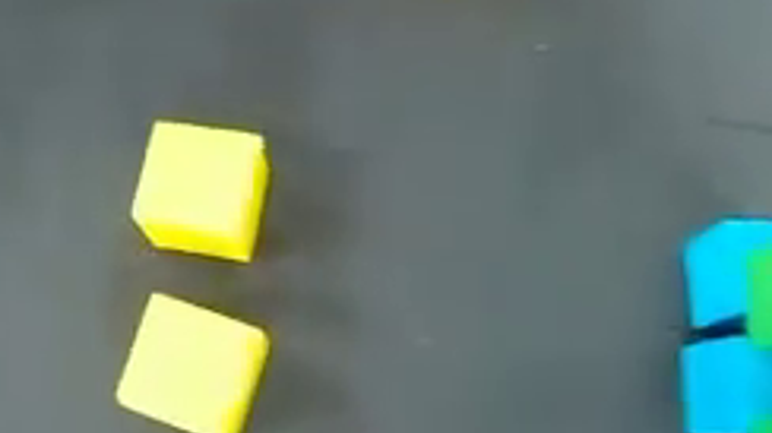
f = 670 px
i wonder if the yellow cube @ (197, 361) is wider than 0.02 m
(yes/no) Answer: Yes
